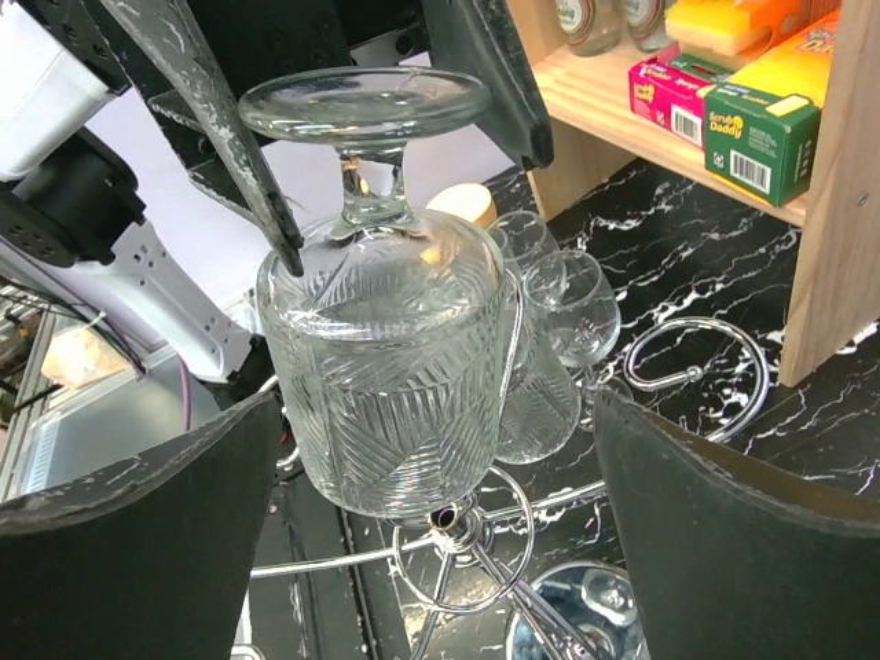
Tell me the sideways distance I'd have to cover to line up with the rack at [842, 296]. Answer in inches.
Just about 13.1 in right.

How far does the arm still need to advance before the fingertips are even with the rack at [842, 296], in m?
Close to 0.228 m.

